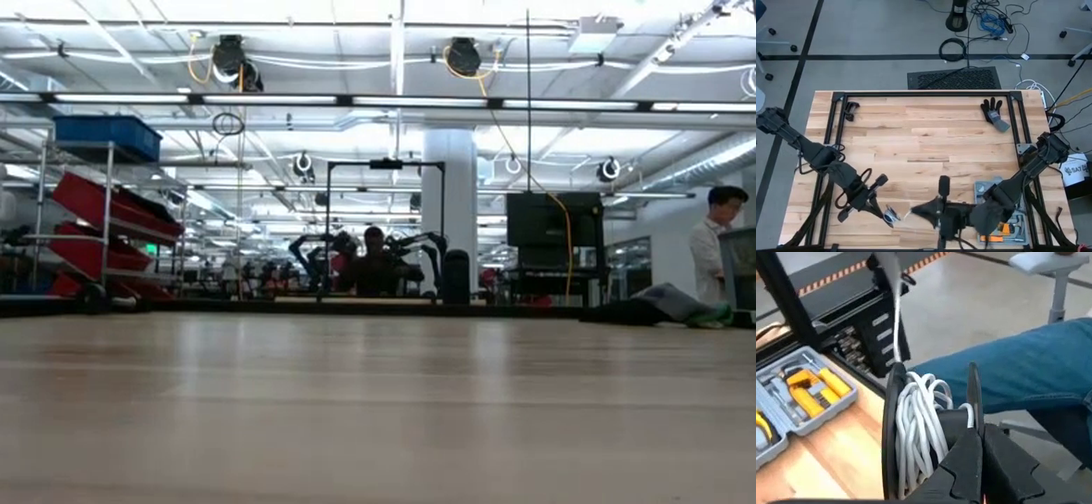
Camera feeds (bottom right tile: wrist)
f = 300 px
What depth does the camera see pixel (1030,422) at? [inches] 45.0
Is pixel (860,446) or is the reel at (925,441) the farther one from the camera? pixel (860,446)
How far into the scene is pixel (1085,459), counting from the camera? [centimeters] 65.3
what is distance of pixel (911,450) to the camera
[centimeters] 11.9
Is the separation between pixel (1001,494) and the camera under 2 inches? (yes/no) No
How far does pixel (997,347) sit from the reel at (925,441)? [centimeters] 60.1
